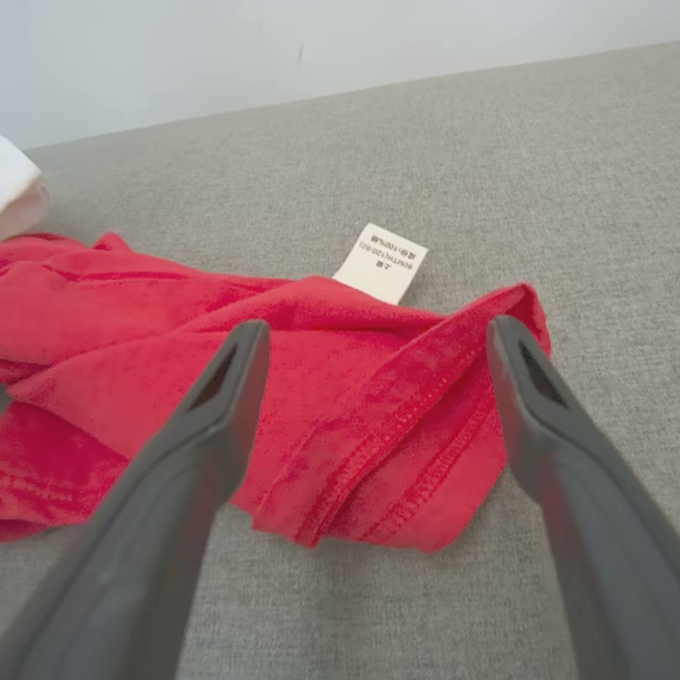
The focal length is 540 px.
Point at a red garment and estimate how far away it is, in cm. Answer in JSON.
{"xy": [73, 321], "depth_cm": 17.5}
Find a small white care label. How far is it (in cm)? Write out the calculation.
Location: (385, 258)
Endpoints: (352, 249), (412, 279)
Span in the image = √((412 - 352)² + (279 - 249)²) = 67 px
Physical span ≈ 2.5 cm
Distance from the camera = focal length · physical span / span in the image = 540 · 2.5 / 67 = 20.1 cm
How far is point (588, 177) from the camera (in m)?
0.258
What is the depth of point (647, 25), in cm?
56.0
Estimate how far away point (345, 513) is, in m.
0.152
